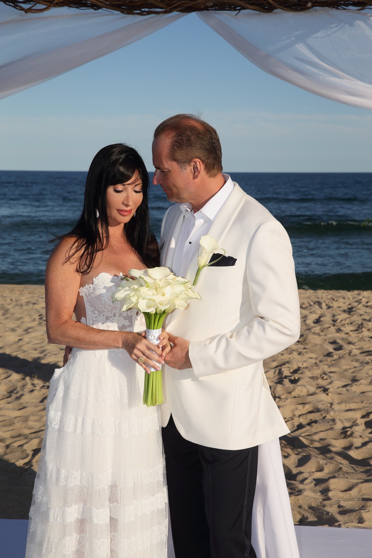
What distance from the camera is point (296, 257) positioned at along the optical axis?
53.3 feet

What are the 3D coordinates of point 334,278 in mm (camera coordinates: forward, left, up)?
(13828, -4287, 4)

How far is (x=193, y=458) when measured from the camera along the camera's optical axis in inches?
91.4

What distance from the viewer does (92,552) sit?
2096 millimetres

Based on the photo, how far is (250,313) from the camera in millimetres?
2152

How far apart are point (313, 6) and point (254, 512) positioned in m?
2.49

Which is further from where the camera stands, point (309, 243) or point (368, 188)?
point (368, 188)

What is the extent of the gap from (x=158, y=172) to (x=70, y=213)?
2517cm

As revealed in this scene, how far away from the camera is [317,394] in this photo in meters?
5.18

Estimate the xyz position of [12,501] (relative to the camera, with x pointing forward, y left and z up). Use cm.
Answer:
(345, 125, -160)

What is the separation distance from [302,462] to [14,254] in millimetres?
13917

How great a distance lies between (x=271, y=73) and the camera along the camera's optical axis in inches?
103

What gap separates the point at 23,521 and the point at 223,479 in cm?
158

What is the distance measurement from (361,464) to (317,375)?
1796 millimetres

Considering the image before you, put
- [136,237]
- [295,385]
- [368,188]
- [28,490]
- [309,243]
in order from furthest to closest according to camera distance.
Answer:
[368,188], [309,243], [295,385], [28,490], [136,237]

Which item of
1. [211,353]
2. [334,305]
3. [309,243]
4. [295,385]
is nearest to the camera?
[211,353]

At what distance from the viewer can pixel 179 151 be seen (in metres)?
2.17

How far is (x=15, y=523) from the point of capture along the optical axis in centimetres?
294

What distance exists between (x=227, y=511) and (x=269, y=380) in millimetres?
3531

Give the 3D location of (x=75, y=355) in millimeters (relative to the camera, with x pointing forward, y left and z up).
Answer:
(2260, 520, -360)

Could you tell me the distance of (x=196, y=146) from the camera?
217 cm

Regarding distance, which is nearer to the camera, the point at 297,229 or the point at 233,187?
the point at 233,187

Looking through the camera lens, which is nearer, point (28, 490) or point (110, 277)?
point (110, 277)
